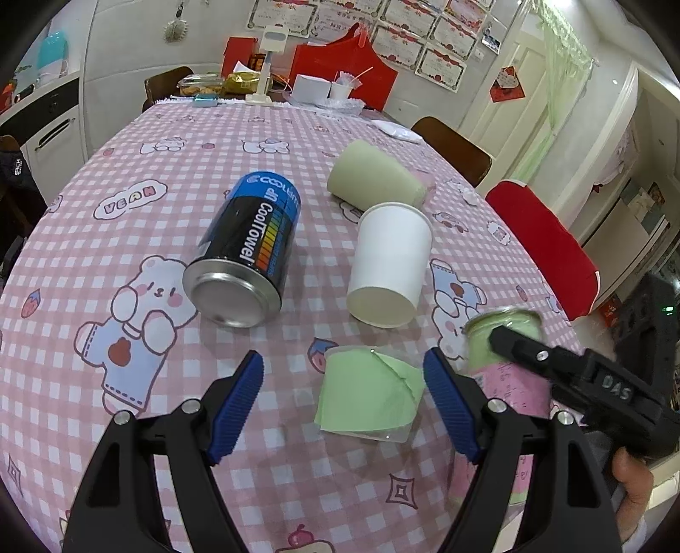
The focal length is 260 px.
**Give me the depth of the surface at 352,157. Tell me briefly.**
Around 26.3 centimetres.

**Estimate how far from the lens the surface at 514,167 is. Tell me briefly.**
It's 171.2 centimetres away.

**Depth to the surface at 285,372, please. Tell me briefly.**
The surface at 285,372 sits about 16.4 centimetres away.

**Determine whether the surface at 293,90 is positioned at a distance of less than 30 centimetres from the camera.**
No.

**Tell me the distance between the camera and the surface at 366,126. Tell me briefly.**
That's 64.2 centimetres.

**Estimate the true distance between the surface at 293,90 and the surface at 426,131. Tell me briefly.**
That's roughly 54.4 centimetres.

**Work out which of the surface at 426,131 and the surface at 471,136 is closer to the camera. Tell me briefly.**
It looks like the surface at 426,131 is nearer.

